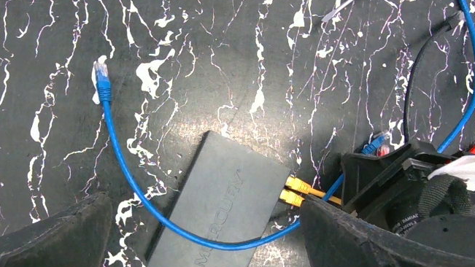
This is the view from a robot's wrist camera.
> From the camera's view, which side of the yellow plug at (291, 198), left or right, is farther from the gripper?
right
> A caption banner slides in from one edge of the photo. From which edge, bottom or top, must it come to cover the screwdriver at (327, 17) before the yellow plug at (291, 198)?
top
